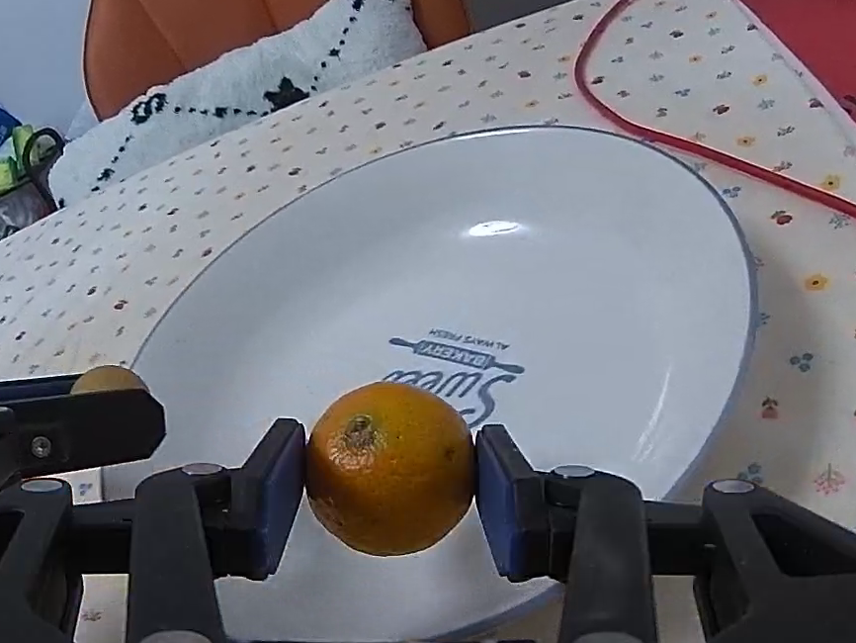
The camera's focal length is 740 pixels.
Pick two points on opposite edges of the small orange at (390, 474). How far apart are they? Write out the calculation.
True size: about 3.2 cm
Edge pixels: (390, 382), (390, 554)
Size in the image = 554 - 382 = 172 px
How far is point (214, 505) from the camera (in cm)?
9.7
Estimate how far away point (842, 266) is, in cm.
20.4
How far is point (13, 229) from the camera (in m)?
1.88
